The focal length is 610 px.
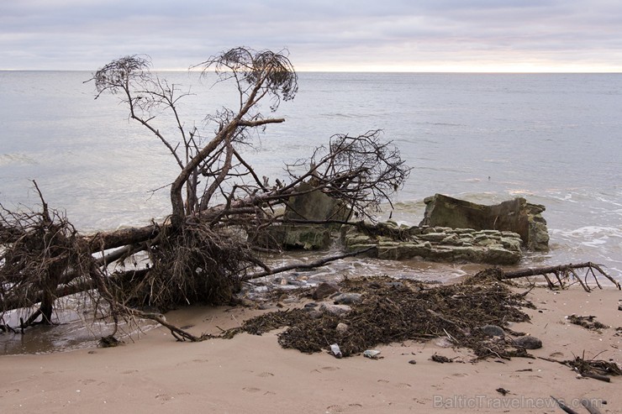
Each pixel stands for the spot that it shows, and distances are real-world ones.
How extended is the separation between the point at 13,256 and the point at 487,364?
491 centimetres

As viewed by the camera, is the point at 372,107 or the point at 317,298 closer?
the point at 317,298

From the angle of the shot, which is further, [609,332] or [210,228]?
[210,228]

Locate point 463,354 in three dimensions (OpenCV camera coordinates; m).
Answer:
(1.44, 1.40, 5.73)

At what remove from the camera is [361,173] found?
9.48m

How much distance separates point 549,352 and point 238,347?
9.92 ft

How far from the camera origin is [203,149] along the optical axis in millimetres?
8000

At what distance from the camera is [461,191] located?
64.0ft

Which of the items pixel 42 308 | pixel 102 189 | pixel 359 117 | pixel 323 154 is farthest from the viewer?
pixel 359 117

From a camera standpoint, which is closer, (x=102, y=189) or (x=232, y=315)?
(x=232, y=315)

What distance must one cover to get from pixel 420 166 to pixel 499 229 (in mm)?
12498

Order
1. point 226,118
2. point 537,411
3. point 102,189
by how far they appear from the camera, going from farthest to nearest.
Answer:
point 102,189 → point 226,118 → point 537,411

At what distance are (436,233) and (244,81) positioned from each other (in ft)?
15.7

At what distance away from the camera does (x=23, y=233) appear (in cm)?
656

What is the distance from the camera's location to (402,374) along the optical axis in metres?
5.16

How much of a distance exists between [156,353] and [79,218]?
33.2ft

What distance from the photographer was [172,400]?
4.45m

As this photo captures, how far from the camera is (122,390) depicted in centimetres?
463

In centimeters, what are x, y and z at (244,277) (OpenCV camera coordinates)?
(-91, 96, 829)

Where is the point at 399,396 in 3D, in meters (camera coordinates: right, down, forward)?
(0.68, 1.46, 4.68)

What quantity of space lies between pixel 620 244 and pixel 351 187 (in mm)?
6363

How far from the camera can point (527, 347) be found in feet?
19.5

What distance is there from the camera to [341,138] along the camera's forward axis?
31.2ft
